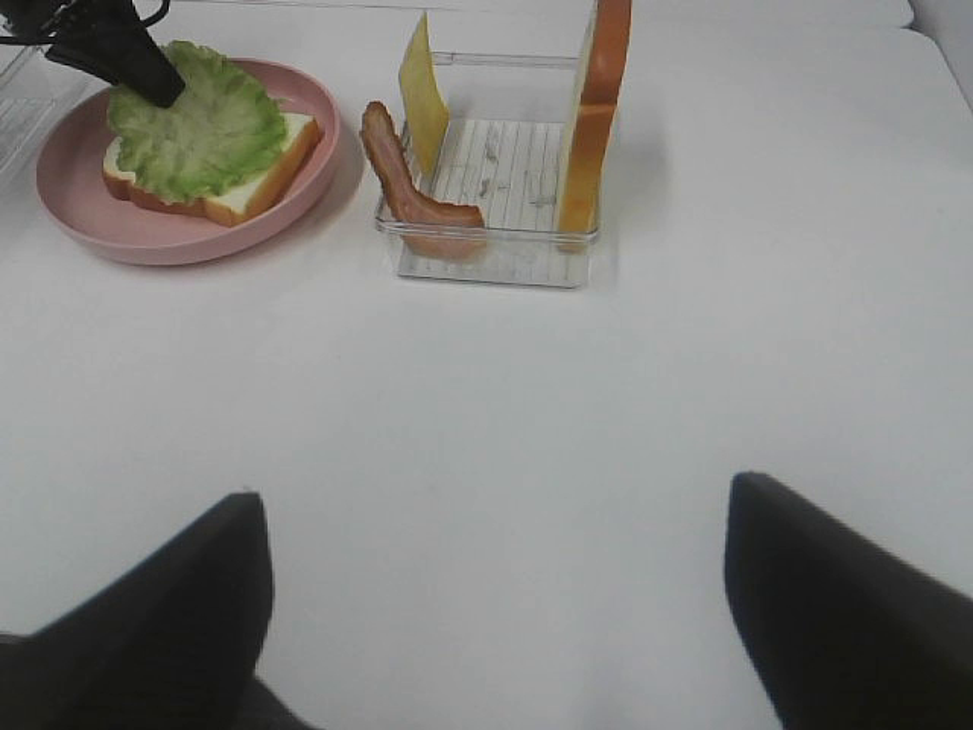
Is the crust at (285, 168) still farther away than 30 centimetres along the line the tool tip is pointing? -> yes
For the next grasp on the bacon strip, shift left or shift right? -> Left!
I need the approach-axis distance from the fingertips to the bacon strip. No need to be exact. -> Around 36 centimetres to go.
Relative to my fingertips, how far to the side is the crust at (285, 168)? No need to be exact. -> My estimate is 13 centimetres left.
